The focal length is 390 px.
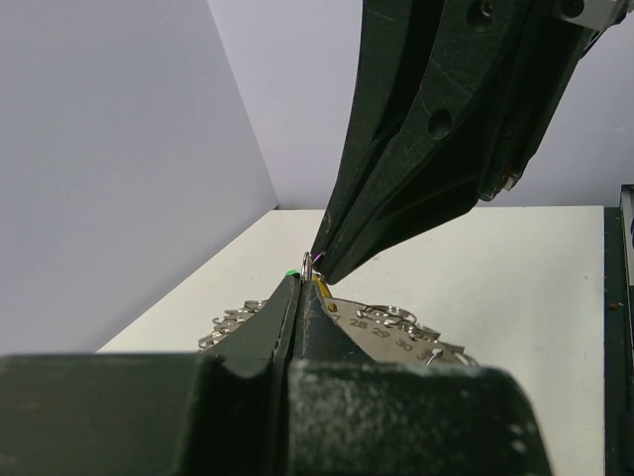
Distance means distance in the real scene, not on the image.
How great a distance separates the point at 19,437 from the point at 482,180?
170 mm

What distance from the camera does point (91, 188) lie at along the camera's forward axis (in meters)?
0.655

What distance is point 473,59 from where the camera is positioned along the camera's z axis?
113mm

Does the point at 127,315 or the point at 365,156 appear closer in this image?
the point at 365,156

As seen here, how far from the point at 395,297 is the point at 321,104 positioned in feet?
1.552

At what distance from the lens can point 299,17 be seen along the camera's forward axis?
2.481 ft

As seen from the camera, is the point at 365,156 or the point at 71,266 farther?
the point at 71,266

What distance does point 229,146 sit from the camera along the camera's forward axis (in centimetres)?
90.2

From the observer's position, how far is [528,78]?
0.440 feet

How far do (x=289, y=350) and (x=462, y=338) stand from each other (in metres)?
0.430

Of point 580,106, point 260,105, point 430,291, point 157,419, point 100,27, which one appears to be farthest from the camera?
point 260,105

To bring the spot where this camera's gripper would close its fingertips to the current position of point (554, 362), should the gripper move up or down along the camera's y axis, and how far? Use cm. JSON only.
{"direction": "down", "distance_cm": 10.7}

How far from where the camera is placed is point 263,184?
39.54 inches

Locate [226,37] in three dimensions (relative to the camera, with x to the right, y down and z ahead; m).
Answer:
(-0.198, -0.459, 0.865)

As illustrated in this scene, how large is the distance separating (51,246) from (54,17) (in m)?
0.352

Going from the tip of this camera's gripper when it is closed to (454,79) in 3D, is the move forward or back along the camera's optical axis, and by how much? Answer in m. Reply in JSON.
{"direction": "back", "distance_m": 0.030}

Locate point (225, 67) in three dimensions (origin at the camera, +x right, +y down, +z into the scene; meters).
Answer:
(-0.203, -0.396, 0.880)

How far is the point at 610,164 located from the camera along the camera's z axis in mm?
619

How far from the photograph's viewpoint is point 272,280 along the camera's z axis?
0.704 metres

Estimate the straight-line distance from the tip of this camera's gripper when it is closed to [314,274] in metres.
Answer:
0.021

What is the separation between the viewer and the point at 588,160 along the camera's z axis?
631mm

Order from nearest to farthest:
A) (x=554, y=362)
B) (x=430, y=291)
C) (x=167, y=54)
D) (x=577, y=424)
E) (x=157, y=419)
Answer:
(x=157, y=419) < (x=577, y=424) < (x=554, y=362) < (x=430, y=291) < (x=167, y=54)

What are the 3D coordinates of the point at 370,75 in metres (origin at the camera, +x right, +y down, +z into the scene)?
(0.020, -0.060, 0.140)

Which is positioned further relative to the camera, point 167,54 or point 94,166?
point 167,54

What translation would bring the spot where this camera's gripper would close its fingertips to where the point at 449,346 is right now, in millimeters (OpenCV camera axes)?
(162, 104, 303)

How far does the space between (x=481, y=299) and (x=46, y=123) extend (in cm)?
68.8

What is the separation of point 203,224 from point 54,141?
32.2 cm
